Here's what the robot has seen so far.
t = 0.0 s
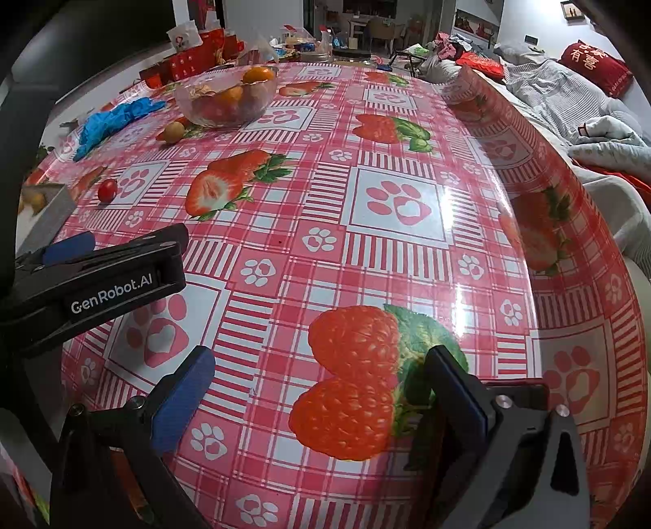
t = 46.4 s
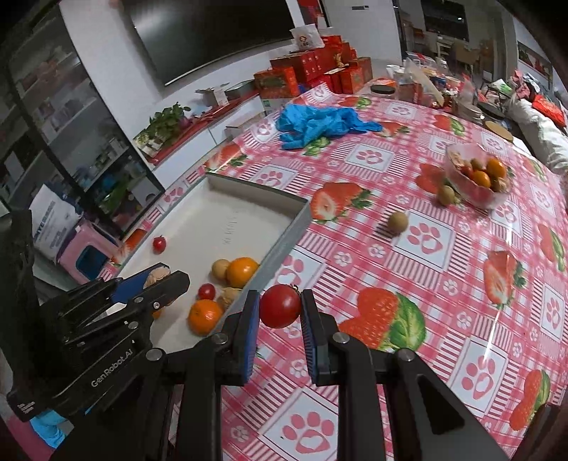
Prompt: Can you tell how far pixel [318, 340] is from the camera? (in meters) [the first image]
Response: ~0.117 m

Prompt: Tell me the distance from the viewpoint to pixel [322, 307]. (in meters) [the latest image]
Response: ~0.210 m

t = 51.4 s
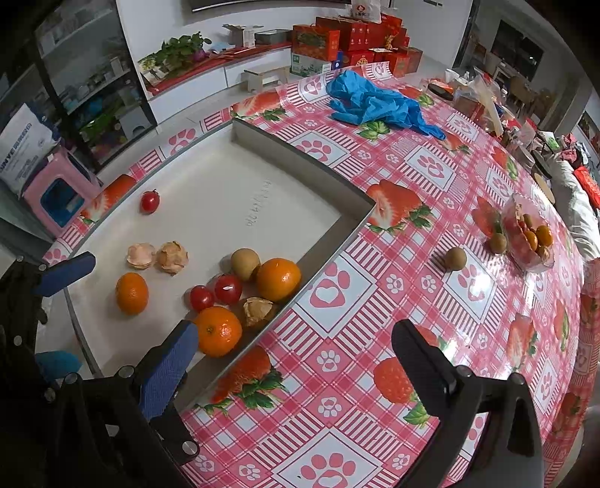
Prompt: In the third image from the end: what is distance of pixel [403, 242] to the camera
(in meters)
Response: ~0.148 m

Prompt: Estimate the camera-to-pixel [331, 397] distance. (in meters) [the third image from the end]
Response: ~0.104 m

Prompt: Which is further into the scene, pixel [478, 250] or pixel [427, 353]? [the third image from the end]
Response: pixel [478, 250]

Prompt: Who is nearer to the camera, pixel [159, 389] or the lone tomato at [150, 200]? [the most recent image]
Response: pixel [159, 389]

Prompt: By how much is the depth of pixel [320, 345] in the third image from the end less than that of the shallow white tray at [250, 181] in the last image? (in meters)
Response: 0.128 m

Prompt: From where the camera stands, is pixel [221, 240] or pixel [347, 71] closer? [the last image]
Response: pixel [221, 240]

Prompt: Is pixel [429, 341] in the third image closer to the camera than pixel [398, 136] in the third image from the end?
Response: yep

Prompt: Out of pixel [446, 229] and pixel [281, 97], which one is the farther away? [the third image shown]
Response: pixel [281, 97]

